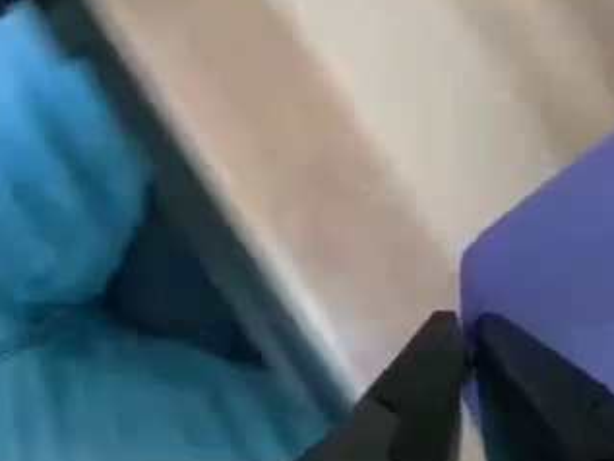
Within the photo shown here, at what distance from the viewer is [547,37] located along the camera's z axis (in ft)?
0.381

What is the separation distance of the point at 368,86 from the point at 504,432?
8.9 centimetres

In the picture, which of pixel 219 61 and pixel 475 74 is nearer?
pixel 475 74

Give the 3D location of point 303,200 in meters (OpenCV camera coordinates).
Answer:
(0.000, -0.008, 0.168)

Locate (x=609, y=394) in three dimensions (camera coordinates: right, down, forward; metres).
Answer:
(0.036, 0.020, 0.070)

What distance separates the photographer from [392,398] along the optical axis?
7.3cm

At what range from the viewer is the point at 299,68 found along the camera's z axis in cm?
15.7

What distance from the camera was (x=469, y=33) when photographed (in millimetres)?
126

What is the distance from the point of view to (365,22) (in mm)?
141

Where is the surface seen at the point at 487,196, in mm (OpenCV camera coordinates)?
(39, -7, 133)

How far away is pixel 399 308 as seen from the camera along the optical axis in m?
0.157

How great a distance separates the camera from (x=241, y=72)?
0.553 feet

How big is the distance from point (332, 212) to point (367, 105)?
3.0 cm

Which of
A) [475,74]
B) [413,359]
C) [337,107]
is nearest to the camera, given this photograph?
[413,359]

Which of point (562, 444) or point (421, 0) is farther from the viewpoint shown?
point (421, 0)

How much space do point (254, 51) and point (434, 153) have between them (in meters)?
0.055

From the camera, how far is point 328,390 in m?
0.183

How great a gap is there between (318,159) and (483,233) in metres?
0.048

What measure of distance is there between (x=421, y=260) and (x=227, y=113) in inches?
2.67

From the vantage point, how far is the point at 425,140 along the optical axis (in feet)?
0.459

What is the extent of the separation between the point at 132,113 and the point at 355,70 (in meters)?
0.085

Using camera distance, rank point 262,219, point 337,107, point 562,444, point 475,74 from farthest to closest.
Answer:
point 262,219 > point 337,107 > point 475,74 > point 562,444

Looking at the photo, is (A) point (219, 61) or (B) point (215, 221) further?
(B) point (215, 221)
